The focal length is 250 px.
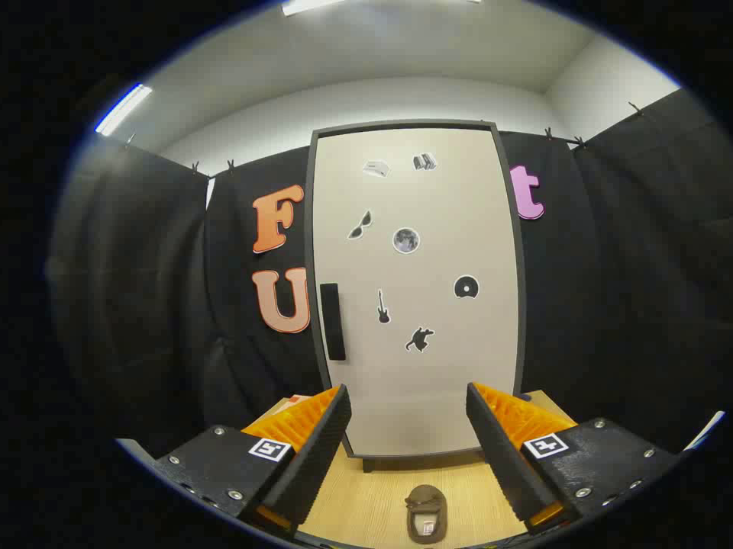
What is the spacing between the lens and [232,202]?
110.2 cm

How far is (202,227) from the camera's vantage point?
3.591ft

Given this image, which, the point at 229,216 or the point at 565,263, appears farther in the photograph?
the point at 229,216

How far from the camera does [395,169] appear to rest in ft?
1.313

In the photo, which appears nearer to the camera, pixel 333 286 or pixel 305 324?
pixel 333 286

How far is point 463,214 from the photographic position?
37.9 cm

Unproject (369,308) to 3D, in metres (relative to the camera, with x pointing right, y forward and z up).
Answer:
(0.004, 0.400, -0.062)

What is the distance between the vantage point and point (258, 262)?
1068 mm

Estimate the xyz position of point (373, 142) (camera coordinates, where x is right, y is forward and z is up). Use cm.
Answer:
(0.3, 40.9, 28.4)

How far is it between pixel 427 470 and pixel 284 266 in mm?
983

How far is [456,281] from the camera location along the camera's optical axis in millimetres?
378

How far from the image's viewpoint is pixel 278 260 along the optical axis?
1.048 metres

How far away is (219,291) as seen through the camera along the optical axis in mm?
1075

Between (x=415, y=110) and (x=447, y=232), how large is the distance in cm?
111.9

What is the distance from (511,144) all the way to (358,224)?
41.37 inches

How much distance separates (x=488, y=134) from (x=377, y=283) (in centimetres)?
39.5

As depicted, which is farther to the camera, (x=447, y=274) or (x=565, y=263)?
(x=565, y=263)
